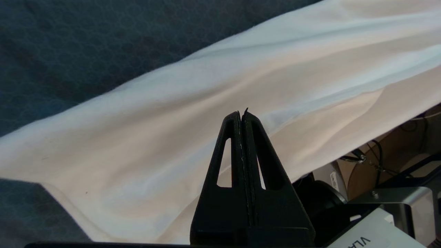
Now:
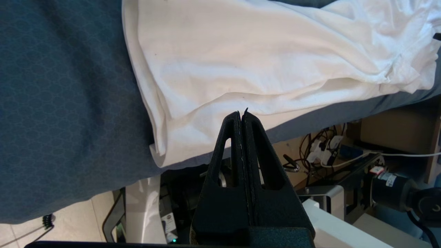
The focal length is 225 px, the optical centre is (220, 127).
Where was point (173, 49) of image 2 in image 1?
[112, 173]
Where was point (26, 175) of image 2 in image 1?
out of view
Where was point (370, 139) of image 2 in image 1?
out of view
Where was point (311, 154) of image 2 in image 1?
hidden
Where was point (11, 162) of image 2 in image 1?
out of view
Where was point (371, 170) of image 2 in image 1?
out of view
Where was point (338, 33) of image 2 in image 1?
[393, 16]
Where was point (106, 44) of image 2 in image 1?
[30, 199]
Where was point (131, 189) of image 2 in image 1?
hidden
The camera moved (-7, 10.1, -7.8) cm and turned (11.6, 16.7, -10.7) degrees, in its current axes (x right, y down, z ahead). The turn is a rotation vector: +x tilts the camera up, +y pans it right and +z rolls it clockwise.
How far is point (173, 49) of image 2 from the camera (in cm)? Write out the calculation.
Match in image 1: (112, 173)
Lens distortion: small
Corrected for the turn = (112, 173) rotated by (-11.6, -16.7, 10.7) degrees = (-11, 205)
Shift in x = -11 - 173 = -184 px
Pixels from centre = -11 - 220 = -231 px
Depth = (focal length × move right - pixels from centre × move ahead) / shift = (225 × (-7) - (-231) × (-7.8)) / (-184) = (-1575 - 1801.8) / (-184) = -3376.8 / (-184) = 18.4 cm
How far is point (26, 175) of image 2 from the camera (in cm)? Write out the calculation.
Match in image 1: out of view, so can't triangulate
Depth ≈ 16.7 cm
